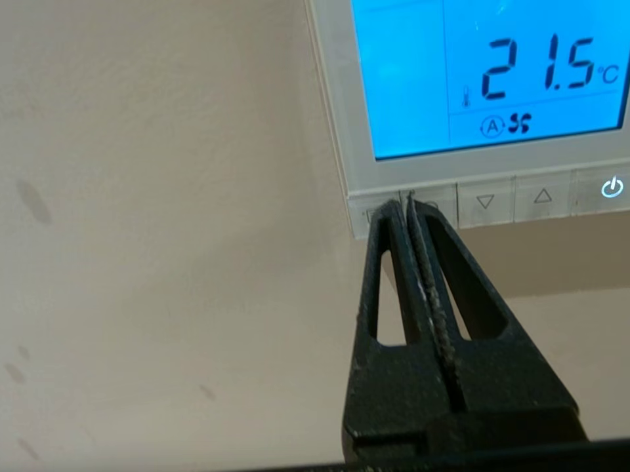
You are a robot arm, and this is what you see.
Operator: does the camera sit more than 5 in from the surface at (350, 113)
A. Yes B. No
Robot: B. No
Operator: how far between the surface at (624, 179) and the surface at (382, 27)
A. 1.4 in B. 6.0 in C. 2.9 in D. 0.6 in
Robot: C. 2.9 in
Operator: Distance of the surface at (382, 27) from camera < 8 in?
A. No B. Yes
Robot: B. Yes
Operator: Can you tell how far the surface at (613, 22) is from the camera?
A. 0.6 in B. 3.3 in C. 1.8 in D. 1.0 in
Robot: B. 3.3 in
